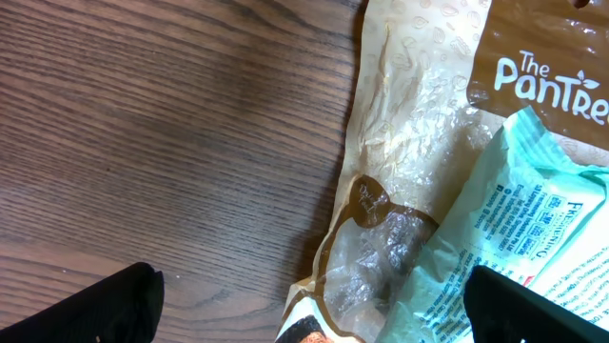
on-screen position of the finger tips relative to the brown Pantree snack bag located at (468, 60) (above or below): below
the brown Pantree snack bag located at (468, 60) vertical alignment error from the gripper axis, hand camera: up by 60 mm
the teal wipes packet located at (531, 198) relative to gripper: right by 66 mm / up by 27 mm / forward by 5 mm
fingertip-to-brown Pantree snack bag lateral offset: right by 60 mm
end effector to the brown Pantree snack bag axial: 48 mm
